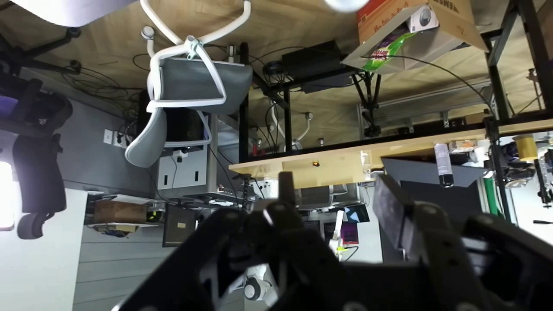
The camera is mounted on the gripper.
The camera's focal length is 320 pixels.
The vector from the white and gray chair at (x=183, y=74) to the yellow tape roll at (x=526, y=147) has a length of 146.2 cm.
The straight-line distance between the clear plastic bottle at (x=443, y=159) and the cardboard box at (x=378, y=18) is 71.9 cm.
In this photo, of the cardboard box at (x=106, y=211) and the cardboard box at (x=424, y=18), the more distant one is the cardboard box at (x=106, y=211).
